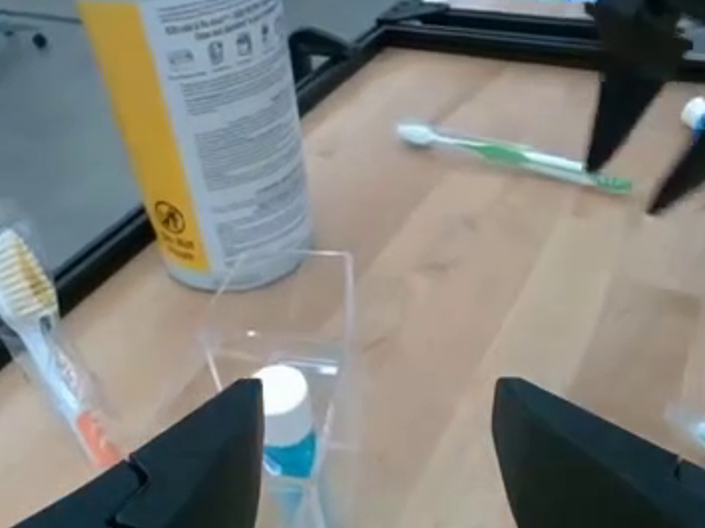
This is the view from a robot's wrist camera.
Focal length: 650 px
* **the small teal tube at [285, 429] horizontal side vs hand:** Left.
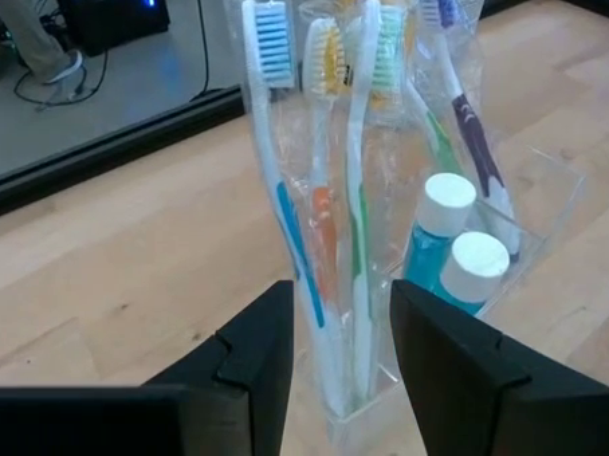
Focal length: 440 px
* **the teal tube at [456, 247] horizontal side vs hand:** Right.
